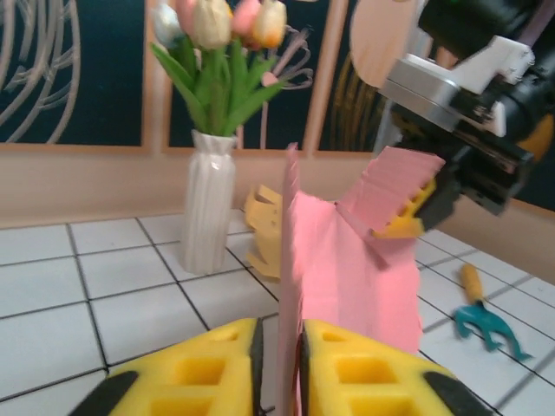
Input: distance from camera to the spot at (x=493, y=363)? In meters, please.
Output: Estimated at 0.382 m.
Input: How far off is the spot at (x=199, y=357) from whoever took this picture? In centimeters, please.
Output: 7.1 cm or so.
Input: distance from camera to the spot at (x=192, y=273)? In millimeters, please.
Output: It's roughly 449 mm from the lens.
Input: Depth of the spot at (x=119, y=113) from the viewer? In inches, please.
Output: That's 21.1 in.
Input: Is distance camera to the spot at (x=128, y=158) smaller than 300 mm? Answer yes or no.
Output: no
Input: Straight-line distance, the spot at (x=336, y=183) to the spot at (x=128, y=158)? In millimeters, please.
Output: 502 mm
